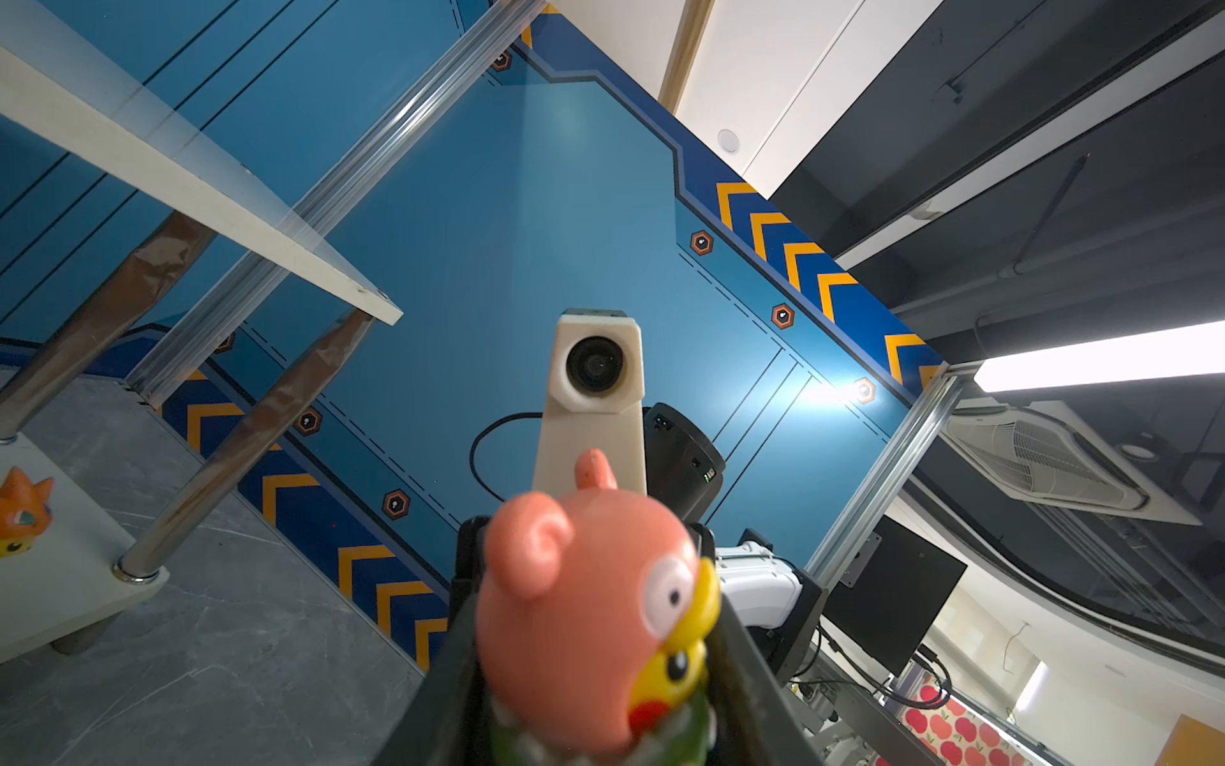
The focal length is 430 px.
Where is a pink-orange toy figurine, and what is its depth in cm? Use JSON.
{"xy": [597, 608], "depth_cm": 6.3}
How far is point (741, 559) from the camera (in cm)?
41.2
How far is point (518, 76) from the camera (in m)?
0.807
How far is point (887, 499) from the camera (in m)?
0.739
